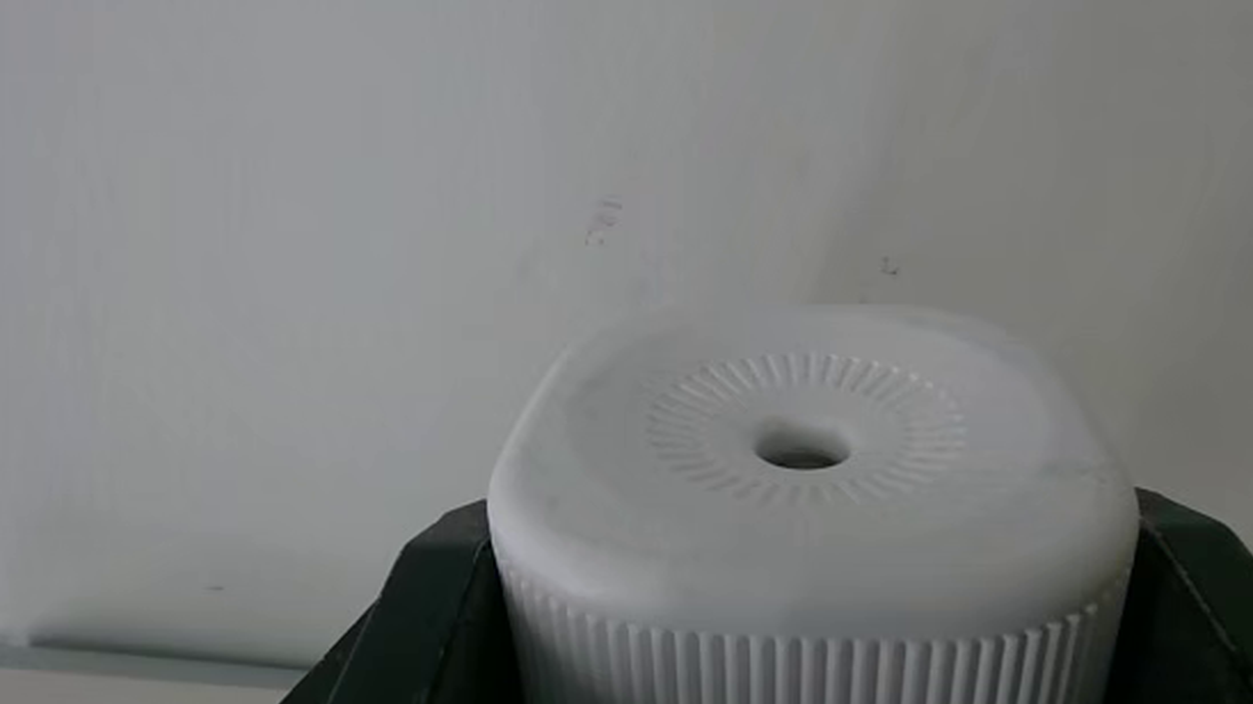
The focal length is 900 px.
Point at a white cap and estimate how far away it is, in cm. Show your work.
Location: (812, 545)
Endpoints: (513, 626), (1116, 626)
Size in pixels = 1116 − 513 = 603 px
Real size ≈ 4.9 cm
Depth = focal length × real size / size in pixels = 900 × 4.9 / 603 = 7.3 cm
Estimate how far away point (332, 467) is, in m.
0.22
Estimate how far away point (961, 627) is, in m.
0.06
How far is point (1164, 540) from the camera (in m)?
0.07
